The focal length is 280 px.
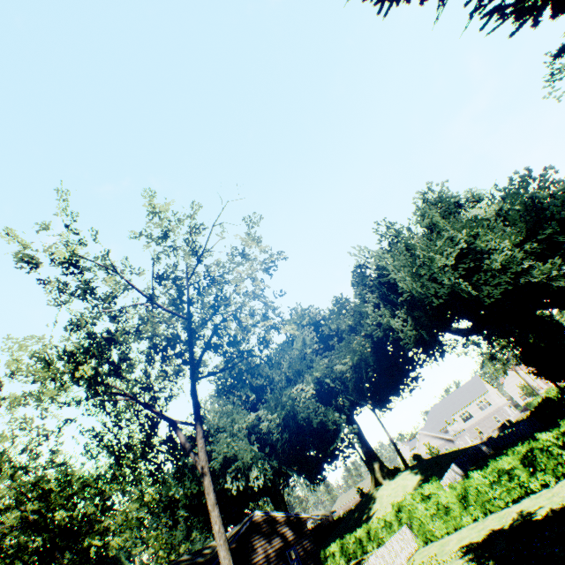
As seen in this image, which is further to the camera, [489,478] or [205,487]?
[489,478]

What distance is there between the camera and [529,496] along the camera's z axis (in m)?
15.4

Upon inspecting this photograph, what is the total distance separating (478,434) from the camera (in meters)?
65.4

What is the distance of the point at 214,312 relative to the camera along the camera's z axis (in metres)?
18.7

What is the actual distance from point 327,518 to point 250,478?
50.1 m

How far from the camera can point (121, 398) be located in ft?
64.3

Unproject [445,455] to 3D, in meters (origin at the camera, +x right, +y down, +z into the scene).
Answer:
(22.56, 24.03, 39.12)

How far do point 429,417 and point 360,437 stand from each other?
4191cm

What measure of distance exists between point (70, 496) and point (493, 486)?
46246 millimetres

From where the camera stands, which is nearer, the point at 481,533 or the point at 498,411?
the point at 481,533

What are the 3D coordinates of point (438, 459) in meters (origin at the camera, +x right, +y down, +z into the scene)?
(21.30, 24.20, 38.62)

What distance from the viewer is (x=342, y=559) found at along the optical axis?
2966 centimetres

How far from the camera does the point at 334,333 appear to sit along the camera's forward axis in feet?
154

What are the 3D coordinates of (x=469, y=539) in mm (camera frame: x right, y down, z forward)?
(9708, 13379, 14688)

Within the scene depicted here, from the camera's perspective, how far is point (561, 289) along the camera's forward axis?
2145 centimetres

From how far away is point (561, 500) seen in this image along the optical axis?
487 inches

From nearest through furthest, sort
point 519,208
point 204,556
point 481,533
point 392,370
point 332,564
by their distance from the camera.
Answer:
1. point 481,533
2. point 204,556
3. point 519,208
4. point 332,564
5. point 392,370

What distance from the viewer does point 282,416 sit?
2978cm

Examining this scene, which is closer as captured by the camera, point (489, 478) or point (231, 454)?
point (489, 478)

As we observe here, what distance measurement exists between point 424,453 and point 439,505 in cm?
5605

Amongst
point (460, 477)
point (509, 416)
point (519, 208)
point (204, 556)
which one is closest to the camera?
point (204, 556)

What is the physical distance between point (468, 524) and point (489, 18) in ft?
79.4

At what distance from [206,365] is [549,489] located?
20962 millimetres
